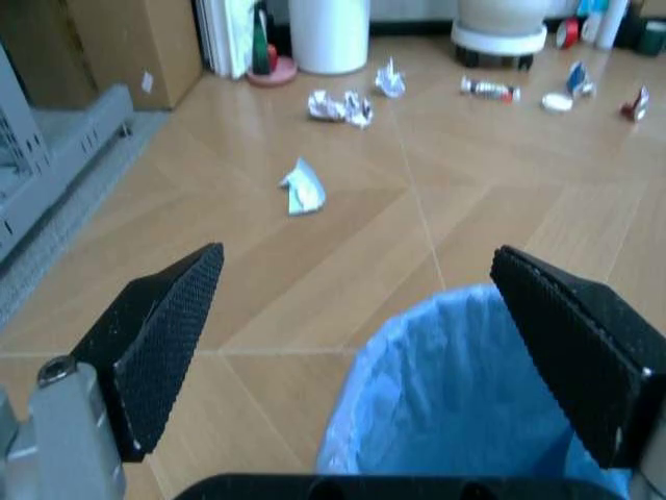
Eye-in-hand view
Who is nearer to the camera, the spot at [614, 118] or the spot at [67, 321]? the spot at [67, 321]
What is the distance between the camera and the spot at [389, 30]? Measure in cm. ~175.7 centimetres
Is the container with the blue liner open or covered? It is open at the top.
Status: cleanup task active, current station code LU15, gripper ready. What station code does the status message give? The station code is LU15.
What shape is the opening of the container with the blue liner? The opening is rounded.
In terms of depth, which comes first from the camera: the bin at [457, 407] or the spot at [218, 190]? the bin at [457, 407]
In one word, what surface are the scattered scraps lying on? Floor
